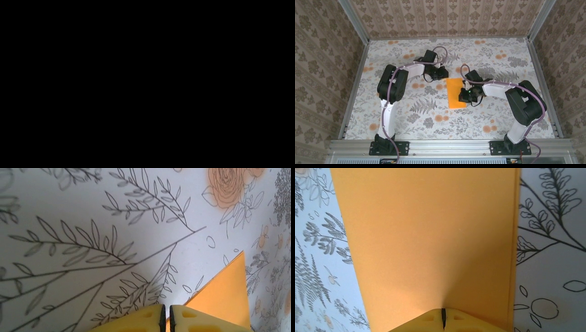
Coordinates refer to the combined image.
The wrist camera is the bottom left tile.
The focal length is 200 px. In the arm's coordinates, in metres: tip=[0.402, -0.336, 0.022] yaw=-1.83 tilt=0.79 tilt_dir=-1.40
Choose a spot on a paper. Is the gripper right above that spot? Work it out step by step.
Paper: pixel (224, 289)
Spot straight below the gripper: (161, 310)
Offset right in the picture ≈ 0.058 m
Offset up in the picture ≈ -0.006 m, ignoring height (the point only appears above the landing spot because of the viewpoint)
Picture right, in the arm's axes = (cos(yaw), sin(yaw)) = (cos(-1.83), sin(-1.83)) = (-0.256, -0.967)
Picture up, in the arm's axes = (-sin(yaw), cos(yaw)) = (0.967, -0.256)
Move = offset right * picture right + offset up * picture up = 0.058 * (-0.256, -0.967) + (-0.006) * (0.967, -0.256) = (-0.021, -0.055) m
Target = tip + move = (0.402, -0.336) + (-0.021, -0.055) = (0.381, -0.391) m
Distance to move = sqrt((-0.021)^2 + (-0.055)^2) = 0.059 m
Lined up (within 0.02 m)? 0.059 >= 0.02, so no
